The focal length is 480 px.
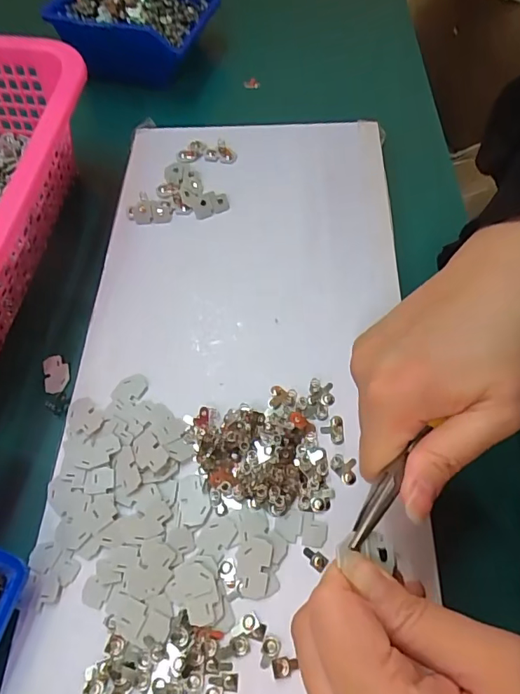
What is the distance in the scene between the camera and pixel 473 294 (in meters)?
0.209

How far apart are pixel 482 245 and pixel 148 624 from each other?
9.42 inches

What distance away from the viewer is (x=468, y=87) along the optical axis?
1053mm

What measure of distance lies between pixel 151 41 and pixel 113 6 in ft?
0.175

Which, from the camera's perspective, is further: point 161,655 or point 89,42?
point 89,42

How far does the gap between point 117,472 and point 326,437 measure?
118 millimetres

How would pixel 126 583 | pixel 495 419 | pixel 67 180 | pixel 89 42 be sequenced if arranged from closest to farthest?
1. pixel 495 419
2. pixel 126 583
3. pixel 67 180
4. pixel 89 42

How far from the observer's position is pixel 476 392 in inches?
7.57

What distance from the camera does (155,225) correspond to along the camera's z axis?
358 mm

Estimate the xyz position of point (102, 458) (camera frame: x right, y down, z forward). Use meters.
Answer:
(-0.088, 0.062, 0.268)

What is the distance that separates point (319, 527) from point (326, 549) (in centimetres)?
1.1

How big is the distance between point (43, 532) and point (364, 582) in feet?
0.568

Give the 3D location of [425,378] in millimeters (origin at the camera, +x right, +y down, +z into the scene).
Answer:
(67, 13, 196)

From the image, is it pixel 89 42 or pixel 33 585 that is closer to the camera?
pixel 33 585

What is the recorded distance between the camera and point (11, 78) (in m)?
0.375

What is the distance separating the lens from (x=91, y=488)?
0.859 ft

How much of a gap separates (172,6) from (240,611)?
1.654 feet

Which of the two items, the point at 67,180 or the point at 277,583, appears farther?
the point at 67,180

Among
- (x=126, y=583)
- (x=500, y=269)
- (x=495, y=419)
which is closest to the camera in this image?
(x=495, y=419)

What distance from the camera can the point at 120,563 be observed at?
0.793ft

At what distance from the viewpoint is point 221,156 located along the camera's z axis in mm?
385

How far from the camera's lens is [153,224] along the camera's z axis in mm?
358

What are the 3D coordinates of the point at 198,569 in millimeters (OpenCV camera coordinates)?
(-30, 110, 238)
